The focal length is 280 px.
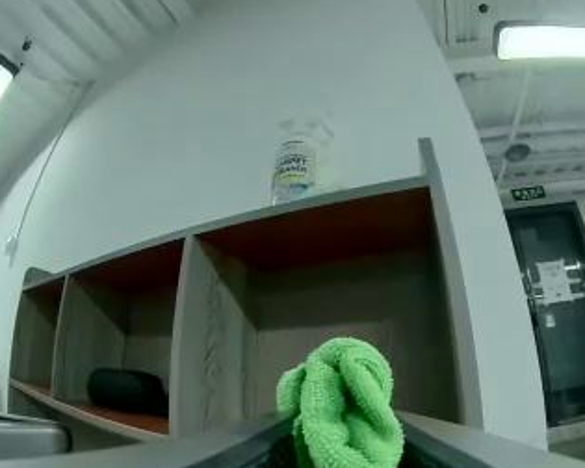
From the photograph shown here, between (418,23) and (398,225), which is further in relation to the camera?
(418,23)

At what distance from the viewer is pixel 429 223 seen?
0.267 meters

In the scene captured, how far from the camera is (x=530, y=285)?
7.313ft

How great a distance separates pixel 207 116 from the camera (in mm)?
686

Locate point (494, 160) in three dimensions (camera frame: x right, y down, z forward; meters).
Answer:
(1.744, -0.716, 2.077)

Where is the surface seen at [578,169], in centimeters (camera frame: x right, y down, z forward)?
(297.0, -83.3, 206.4)

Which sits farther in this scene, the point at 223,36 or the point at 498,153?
the point at 498,153

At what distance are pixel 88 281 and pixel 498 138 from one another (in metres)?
2.544

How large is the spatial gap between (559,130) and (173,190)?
8.841 ft

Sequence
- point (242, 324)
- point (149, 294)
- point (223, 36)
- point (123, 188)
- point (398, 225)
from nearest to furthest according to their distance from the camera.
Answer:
point (398, 225) < point (242, 324) < point (149, 294) < point (123, 188) < point (223, 36)

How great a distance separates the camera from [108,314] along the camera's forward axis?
480mm

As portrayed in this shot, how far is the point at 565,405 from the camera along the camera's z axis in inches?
61.75

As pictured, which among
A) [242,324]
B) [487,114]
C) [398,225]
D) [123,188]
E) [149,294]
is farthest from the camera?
[487,114]

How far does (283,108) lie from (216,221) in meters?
0.359

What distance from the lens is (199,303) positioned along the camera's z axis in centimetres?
29.4

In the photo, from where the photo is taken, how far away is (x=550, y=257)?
2.227 m

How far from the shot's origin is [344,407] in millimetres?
77

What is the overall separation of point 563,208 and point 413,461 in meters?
3.821

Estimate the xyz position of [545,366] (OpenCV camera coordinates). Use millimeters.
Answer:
(2429, 1242, 1834)

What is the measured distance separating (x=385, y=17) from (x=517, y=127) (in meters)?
1.784

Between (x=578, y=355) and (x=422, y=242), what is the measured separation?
3.177 meters

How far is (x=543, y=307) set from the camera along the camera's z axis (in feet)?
6.807

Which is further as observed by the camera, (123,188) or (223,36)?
(223,36)
